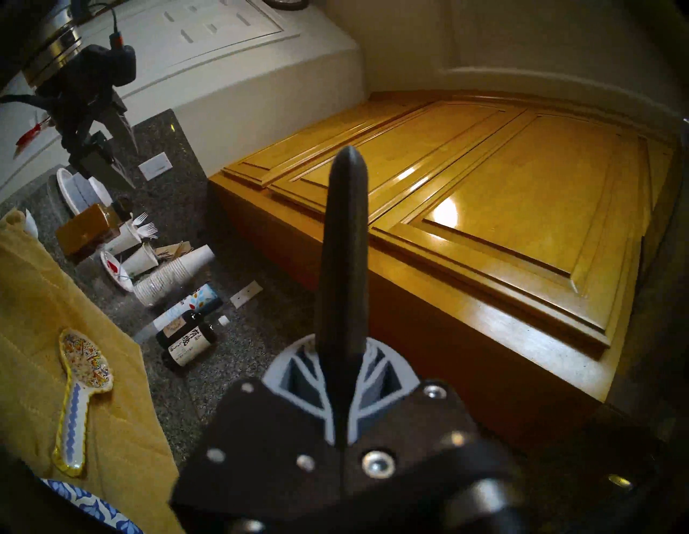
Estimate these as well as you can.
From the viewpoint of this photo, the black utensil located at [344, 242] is 4 inches away.
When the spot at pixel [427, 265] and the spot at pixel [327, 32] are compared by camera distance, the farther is the spot at pixel [327, 32].
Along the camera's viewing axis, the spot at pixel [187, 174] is 40 inches out.
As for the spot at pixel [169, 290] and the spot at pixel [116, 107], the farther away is the spot at pixel [169, 290].
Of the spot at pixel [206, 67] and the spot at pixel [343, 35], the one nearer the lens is the spot at pixel [206, 67].
